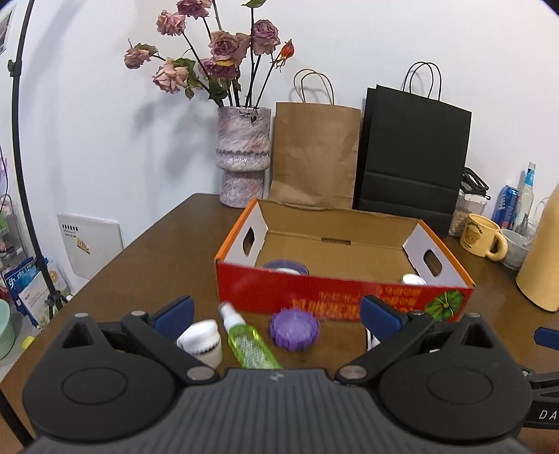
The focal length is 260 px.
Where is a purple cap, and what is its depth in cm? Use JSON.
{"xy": [293, 330], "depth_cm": 26.5}
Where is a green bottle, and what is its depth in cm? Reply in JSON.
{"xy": [251, 352], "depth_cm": 22.1}
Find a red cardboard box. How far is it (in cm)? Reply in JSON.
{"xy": [356, 254], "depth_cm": 46.2}
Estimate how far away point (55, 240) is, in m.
0.947
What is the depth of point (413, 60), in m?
0.496
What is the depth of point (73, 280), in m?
1.040
